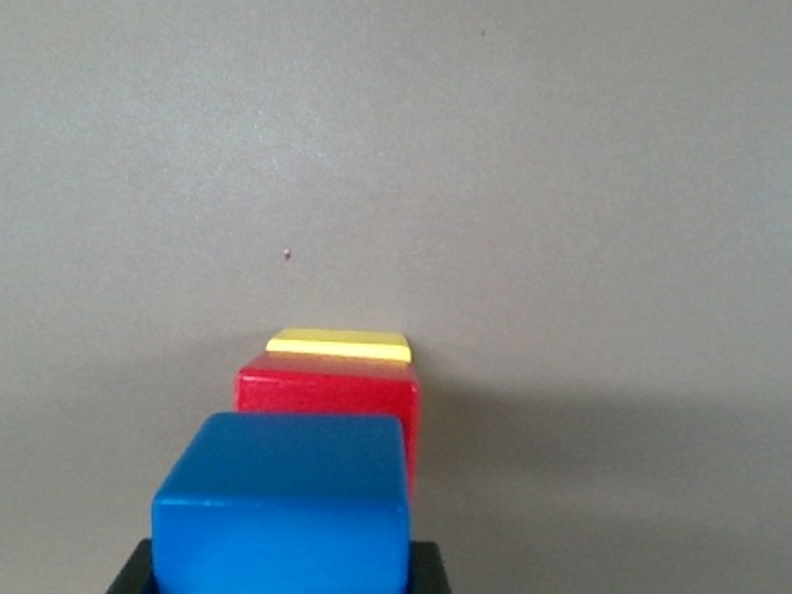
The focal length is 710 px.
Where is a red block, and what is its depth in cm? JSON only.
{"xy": [280, 381], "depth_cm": 19.2}
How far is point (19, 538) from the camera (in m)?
0.297
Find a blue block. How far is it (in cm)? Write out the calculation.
Location: (280, 512)
Endpoints: (154, 567), (406, 567)
Size in the image = 406 - 154 = 252 px
Physical size ≈ 4.9 cm
Distance = focal length × physical size / size in the image = 710 × 4.9 / 252 = 13.8 cm
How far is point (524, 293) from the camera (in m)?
0.279
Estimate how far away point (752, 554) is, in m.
0.283
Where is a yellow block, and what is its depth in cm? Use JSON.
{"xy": [311, 340], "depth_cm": 25.6}
